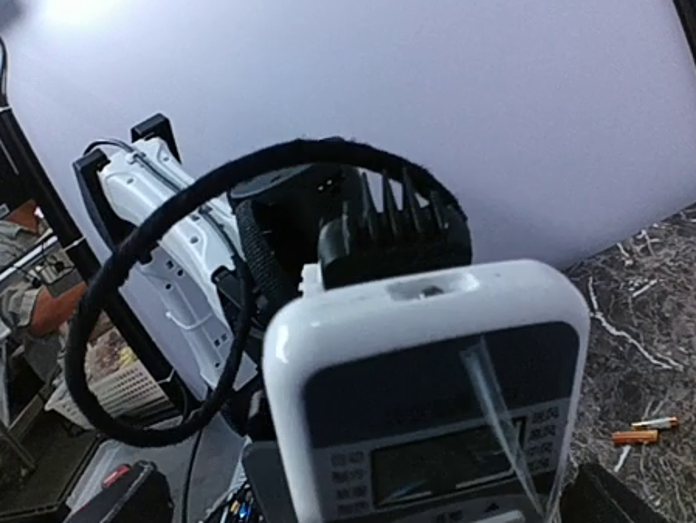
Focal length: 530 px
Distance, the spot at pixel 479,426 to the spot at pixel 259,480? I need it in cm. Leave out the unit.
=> 8.9
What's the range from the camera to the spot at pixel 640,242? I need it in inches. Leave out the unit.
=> 26.2
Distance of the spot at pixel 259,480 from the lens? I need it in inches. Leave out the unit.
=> 5.9
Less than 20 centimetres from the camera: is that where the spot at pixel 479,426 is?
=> yep
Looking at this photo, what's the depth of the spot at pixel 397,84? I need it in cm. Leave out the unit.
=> 68.3
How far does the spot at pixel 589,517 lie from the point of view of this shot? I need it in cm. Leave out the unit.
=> 8.4
